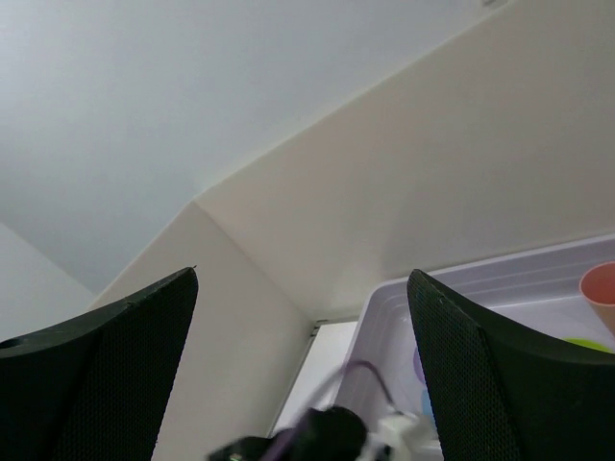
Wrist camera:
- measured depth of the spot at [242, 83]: 785 mm
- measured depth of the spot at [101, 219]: 1392 mm
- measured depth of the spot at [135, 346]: 99 mm
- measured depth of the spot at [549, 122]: 575 mm
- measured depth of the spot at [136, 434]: 100 mm
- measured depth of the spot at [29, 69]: 1000 mm
